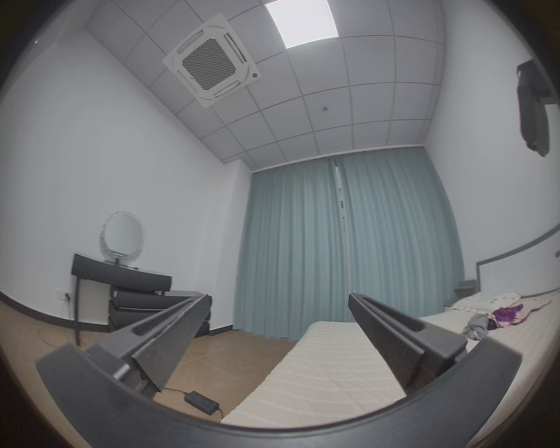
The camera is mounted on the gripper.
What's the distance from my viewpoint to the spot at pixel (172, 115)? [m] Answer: About 1.662 metres.
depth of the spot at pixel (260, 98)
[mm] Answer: Looks like 1588 millimetres.
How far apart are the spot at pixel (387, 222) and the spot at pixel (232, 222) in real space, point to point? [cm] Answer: It comes to 229.5 centimetres.
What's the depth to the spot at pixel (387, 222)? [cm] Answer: Estimated at 176.9 centimetres.
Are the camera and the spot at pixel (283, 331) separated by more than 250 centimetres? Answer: Nope
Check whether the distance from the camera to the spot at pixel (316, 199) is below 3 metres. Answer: Yep
